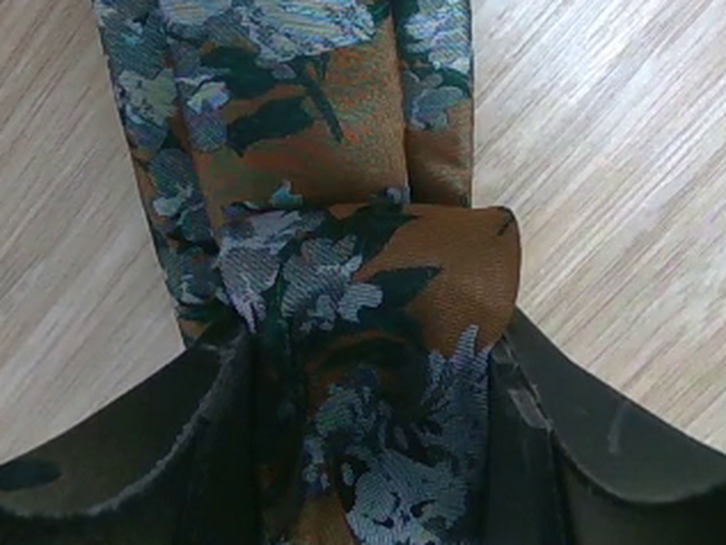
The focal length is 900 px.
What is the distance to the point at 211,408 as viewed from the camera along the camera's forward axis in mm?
92

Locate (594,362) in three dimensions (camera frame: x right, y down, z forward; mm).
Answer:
(43, 16, 167)

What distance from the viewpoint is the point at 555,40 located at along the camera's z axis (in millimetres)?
136

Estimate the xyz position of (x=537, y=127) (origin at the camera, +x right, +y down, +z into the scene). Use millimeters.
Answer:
(28, -24, 143)

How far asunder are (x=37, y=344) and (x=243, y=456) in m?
0.093

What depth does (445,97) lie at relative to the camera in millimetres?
131

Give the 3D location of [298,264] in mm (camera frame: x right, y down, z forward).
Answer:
(-8, -1, 119)

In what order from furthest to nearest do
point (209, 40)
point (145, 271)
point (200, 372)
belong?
point (145, 271) → point (209, 40) → point (200, 372)

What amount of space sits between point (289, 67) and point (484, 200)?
42 mm

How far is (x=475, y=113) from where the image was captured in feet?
0.465

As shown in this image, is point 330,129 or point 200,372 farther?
point 330,129

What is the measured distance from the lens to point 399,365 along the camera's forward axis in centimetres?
11.9

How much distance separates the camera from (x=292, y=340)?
0.115 m

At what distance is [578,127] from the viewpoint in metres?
0.144

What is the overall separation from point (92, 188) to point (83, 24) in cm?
2.7

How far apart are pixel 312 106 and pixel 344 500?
5.5 cm

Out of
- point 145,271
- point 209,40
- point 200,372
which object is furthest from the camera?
point 145,271

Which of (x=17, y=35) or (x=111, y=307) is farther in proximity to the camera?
(x=111, y=307)

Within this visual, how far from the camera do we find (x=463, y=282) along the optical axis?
4.59 inches

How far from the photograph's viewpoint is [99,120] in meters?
0.139

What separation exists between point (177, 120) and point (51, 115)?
0.80 inches

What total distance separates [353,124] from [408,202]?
14 mm

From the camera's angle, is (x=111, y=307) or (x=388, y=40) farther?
(x=111, y=307)
